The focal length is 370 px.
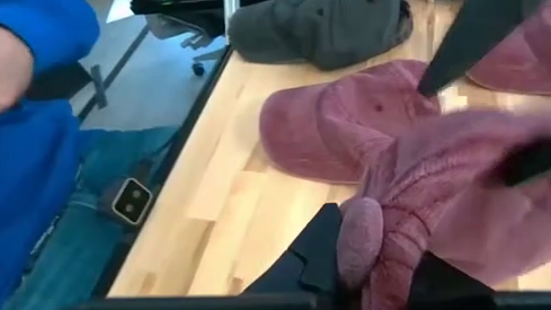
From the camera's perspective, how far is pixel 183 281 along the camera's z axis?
403 mm

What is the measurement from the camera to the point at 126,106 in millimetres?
2285

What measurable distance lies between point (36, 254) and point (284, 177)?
391 mm

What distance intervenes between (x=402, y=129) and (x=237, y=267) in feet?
0.799

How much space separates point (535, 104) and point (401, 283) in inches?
17.30

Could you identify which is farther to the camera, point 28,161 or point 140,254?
point 28,161

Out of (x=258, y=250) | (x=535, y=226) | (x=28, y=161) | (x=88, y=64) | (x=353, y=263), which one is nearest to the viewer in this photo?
(x=353, y=263)

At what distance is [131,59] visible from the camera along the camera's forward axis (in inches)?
102.94

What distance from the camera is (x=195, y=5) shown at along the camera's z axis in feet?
2.450

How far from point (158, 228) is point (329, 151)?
228 mm

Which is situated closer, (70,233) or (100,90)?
(70,233)

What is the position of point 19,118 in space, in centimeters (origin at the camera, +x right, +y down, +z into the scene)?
(-38.3, -5.4, 58.8)

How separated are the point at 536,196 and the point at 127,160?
23.84 inches

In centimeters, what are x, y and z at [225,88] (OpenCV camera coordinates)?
(-7.5, -10.3, 57.4)

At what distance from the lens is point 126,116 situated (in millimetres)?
2229

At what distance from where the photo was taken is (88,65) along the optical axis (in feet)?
8.989

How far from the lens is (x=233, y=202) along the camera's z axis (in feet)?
1.452

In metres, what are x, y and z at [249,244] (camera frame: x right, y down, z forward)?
(-0.027, 0.097, 0.404)

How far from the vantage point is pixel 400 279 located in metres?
0.061

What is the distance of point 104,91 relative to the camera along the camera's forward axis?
2.468 metres

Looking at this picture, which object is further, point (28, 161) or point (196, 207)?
point (28, 161)

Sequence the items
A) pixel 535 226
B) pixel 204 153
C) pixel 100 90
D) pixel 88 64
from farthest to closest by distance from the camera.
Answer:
1. pixel 88 64
2. pixel 100 90
3. pixel 204 153
4. pixel 535 226

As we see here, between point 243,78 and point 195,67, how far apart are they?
1701 millimetres
